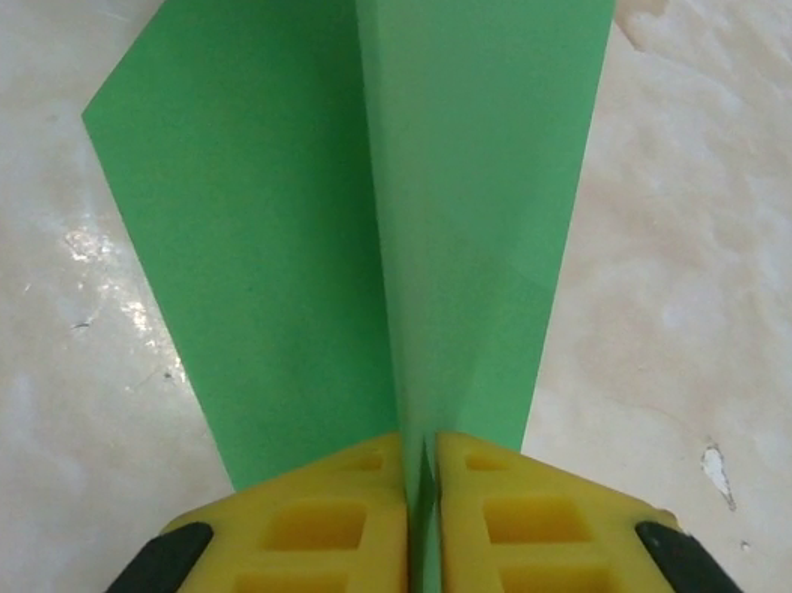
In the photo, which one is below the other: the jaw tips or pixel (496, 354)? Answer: The jaw tips.
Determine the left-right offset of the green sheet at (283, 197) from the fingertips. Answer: 2.7 centimeters left.
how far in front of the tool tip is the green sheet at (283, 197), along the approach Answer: ~3.7 centimeters.
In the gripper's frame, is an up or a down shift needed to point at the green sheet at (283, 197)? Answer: Up.
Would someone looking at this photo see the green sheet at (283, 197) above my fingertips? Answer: Yes.
